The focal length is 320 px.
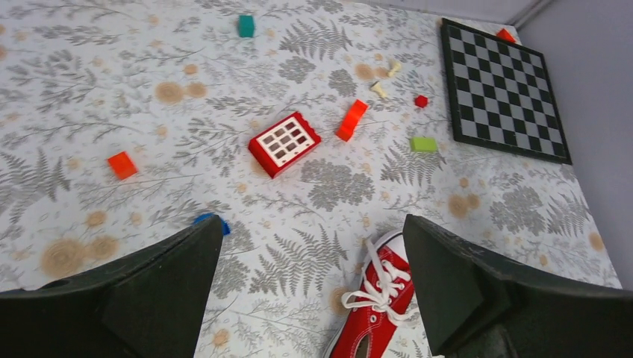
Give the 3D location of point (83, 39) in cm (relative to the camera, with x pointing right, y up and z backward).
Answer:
(-35.1, 21.4, -47.4)

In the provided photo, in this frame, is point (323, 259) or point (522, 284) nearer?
point (522, 284)

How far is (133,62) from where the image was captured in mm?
488

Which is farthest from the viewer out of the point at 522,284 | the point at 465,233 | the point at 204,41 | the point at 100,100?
the point at 465,233

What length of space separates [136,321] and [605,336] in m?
0.095

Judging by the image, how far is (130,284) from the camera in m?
0.076

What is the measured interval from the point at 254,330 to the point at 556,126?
792mm

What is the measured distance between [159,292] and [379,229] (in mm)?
469

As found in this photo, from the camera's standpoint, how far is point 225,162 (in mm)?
484

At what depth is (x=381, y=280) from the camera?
0.451 meters

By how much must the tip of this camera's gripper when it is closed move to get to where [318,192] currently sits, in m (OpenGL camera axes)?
(0.003, 0.003, -0.369)

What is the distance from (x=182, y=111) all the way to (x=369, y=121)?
1.058 ft

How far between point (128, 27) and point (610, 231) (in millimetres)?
1019

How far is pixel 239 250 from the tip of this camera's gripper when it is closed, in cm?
33.0

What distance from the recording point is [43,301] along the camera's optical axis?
53 millimetres

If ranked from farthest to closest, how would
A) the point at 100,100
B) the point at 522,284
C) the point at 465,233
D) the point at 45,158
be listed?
the point at 465,233
the point at 100,100
the point at 45,158
the point at 522,284

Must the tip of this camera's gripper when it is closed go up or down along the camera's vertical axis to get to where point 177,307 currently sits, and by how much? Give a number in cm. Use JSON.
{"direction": "down", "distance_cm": 2.1}

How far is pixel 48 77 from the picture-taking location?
0.442 meters

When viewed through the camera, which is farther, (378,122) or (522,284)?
(378,122)

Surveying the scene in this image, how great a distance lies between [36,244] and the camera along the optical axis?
380mm

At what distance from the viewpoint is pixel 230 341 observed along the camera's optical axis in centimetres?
41.2

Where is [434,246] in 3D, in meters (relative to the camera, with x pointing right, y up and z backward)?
(0.041, -0.022, -0.112)

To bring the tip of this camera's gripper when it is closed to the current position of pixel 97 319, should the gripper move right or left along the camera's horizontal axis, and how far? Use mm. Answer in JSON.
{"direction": "left", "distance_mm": 43}

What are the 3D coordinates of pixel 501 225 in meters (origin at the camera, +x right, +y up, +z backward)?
(0.358, -0.084, -0.621)

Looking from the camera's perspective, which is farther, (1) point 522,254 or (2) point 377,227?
(1) point 522,254

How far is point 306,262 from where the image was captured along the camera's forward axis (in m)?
0.476

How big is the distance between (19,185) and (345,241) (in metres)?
0.437
